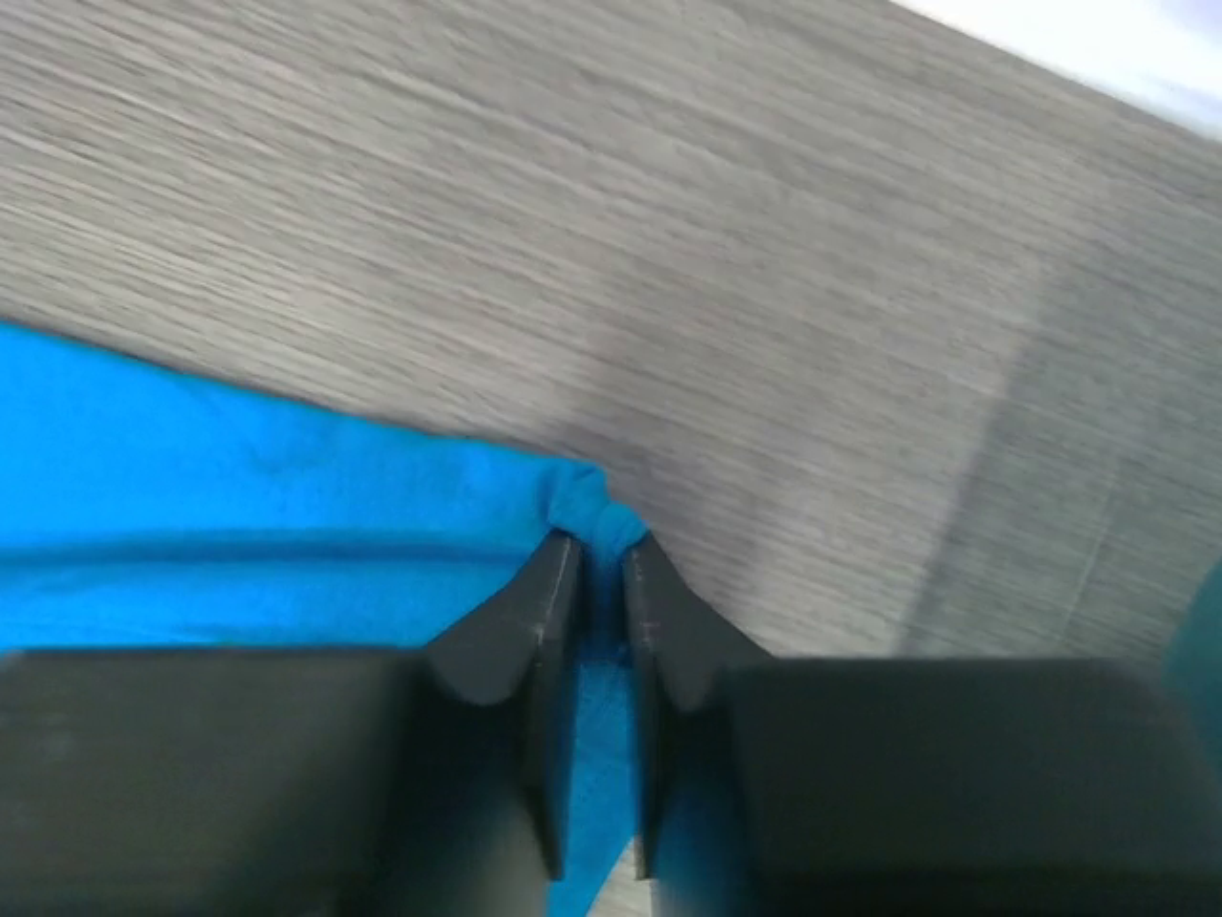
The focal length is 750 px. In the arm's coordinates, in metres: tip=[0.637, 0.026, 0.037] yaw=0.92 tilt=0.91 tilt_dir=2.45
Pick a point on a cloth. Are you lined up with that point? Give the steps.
Cloth: at (180, 507)
Spot straight below the gripper: (599, 547)
Offset right in the image ≈ -0.086 m
Offset up in the image ≈ 0.007 m
Image right, in the arm's axes = (cos(yaw), sin(yaw)) = (cos(0.92), sin(0.92)) = (0.606, 0.796)
Image up, in the arm's axes = (-sin(yaw), cos(yaw)) = (-0.796, 0.606)
Move = offset right × image right + offset up × image up = -0.086 × (0.606, 0.796) + 0.007 × (-0.796, 0.606) = (-0.058, -0.064) m
New position = tip + move = (0.637, 0.026) + (-0.058, -0.064) = (0.579, -0.038) m
Length of the move = √((-0.058)² + (-0.064)²) = 0.086 m
Lined up (within 0.02 m)? 0.086 ≥ 0.02, so no
